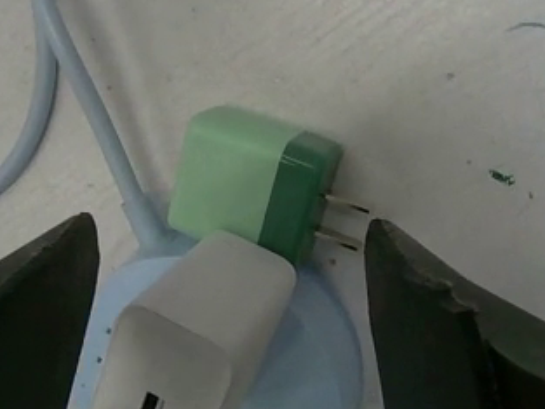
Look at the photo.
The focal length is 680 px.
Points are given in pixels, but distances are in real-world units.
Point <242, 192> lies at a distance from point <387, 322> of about 0.089 m.
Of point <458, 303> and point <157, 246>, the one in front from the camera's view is point <458, 303>.
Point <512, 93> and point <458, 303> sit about 0.121 m from each other.
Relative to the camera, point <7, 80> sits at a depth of 0.251 m.
